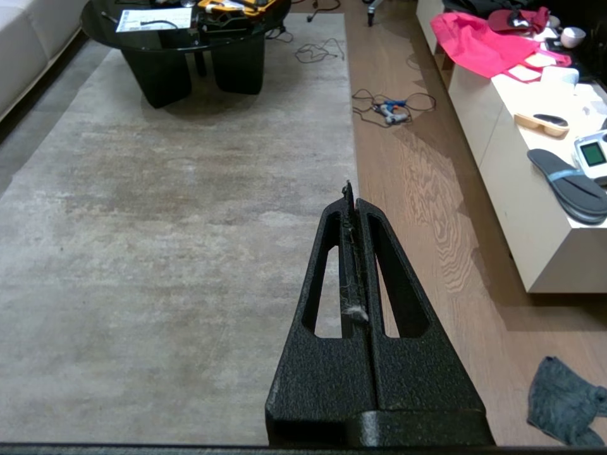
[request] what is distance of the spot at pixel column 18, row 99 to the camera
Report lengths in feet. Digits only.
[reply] 6.2
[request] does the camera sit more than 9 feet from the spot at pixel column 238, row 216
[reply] No.
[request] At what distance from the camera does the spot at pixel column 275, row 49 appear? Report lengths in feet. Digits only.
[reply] 7.9
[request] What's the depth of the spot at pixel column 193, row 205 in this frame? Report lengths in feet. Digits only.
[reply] 5.2
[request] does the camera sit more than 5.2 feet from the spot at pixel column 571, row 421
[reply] No.
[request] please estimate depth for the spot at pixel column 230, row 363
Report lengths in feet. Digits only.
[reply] 3.8
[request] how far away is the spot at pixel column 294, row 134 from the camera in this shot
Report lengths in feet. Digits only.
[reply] 6.1
